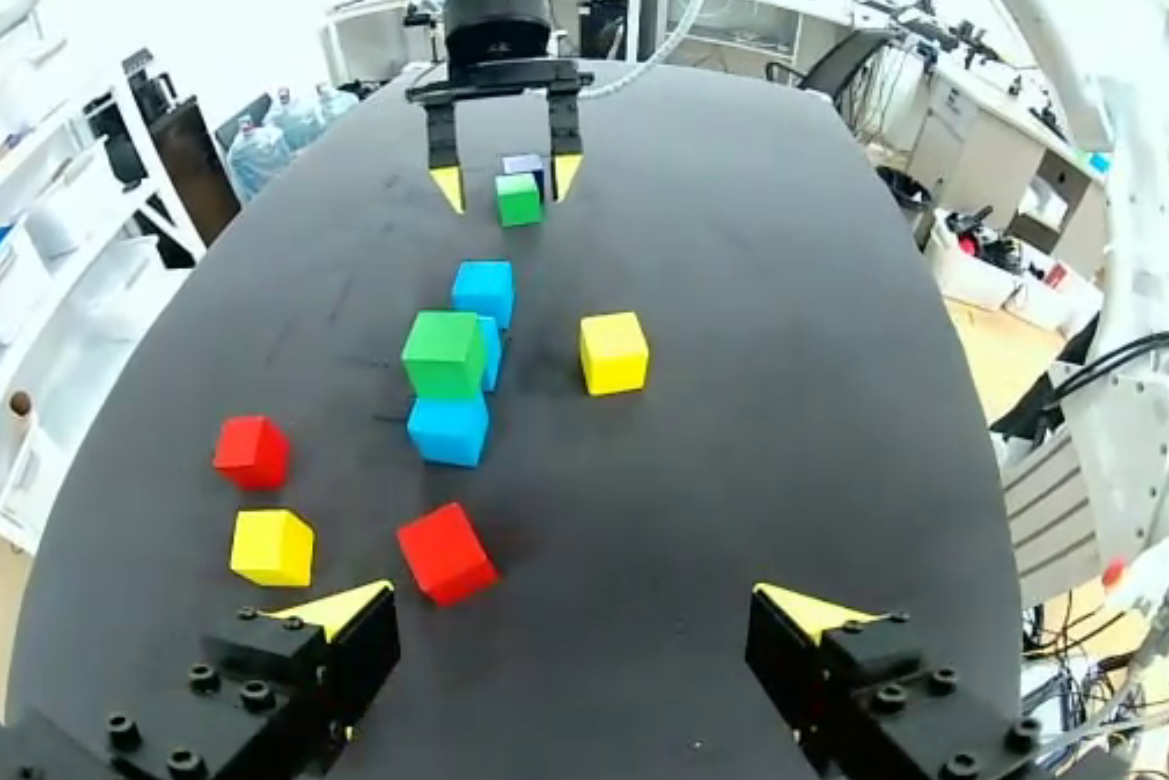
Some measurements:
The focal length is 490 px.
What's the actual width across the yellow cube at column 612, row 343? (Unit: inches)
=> 1.3
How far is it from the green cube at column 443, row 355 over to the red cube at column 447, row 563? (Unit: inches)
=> 3.5
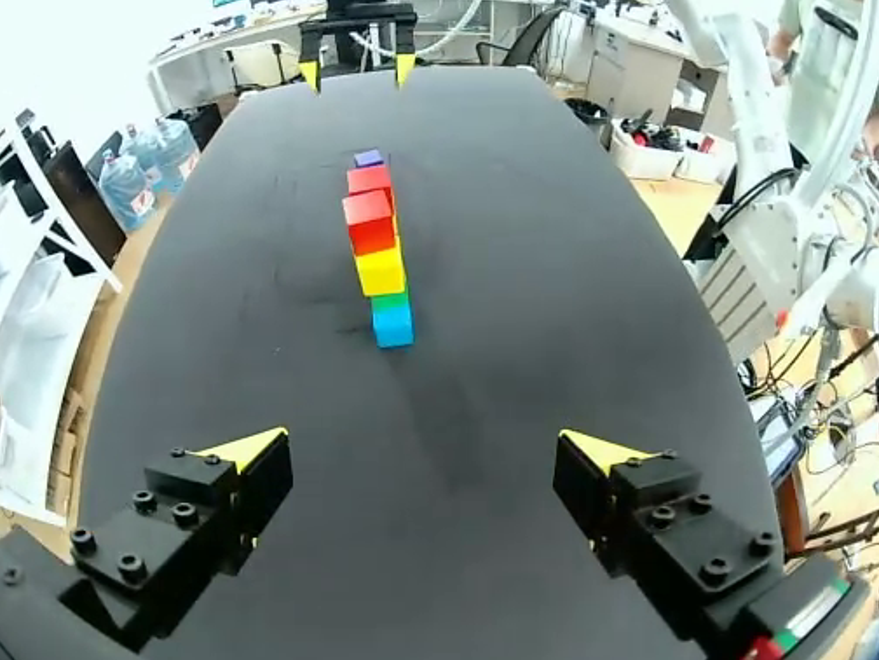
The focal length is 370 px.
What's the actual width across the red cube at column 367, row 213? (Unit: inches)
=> 1.1
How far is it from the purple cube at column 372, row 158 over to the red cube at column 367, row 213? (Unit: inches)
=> 9.2
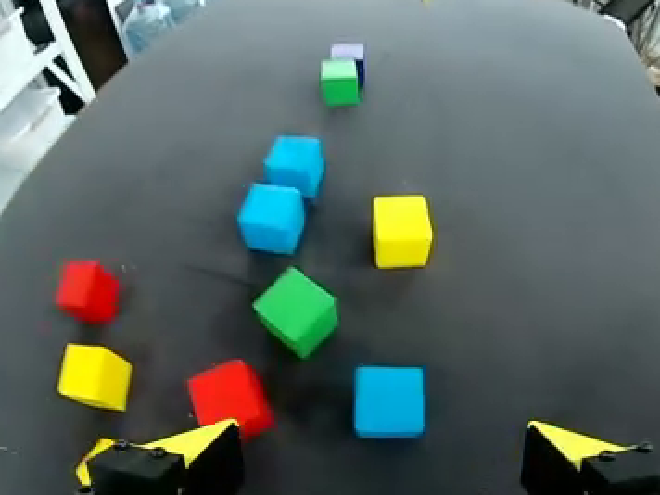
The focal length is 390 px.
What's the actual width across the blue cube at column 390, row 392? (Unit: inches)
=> 1.2
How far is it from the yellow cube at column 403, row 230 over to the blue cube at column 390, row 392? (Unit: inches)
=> 3.5
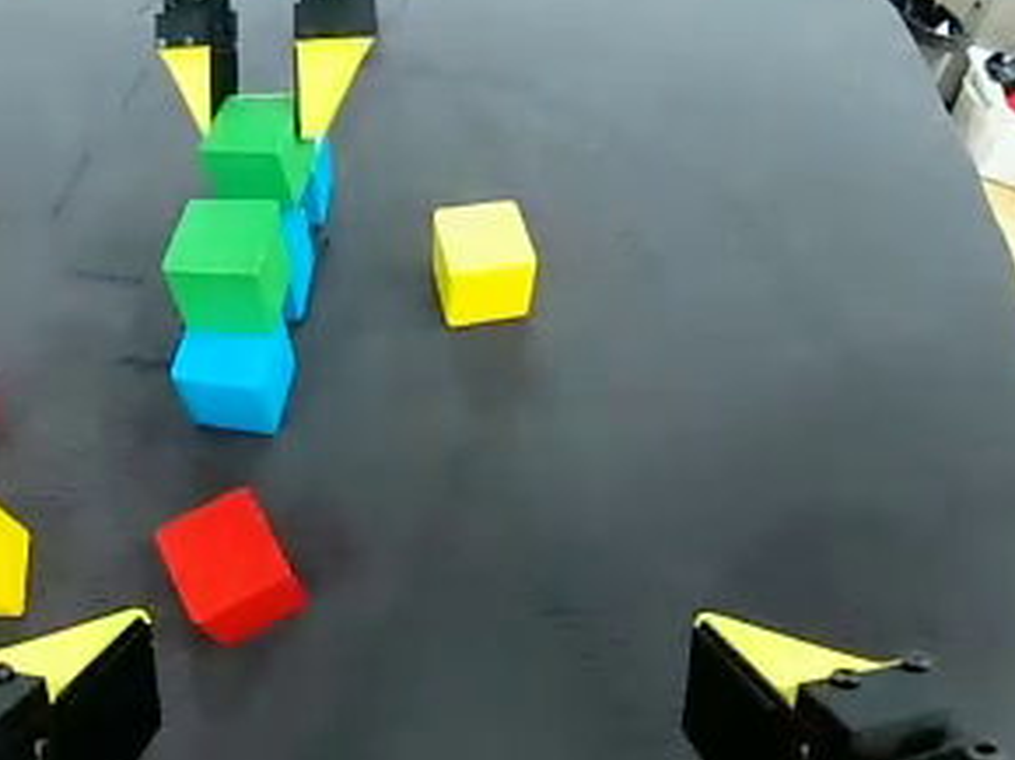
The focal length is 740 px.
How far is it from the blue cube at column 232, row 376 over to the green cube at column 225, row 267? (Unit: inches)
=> 1.3
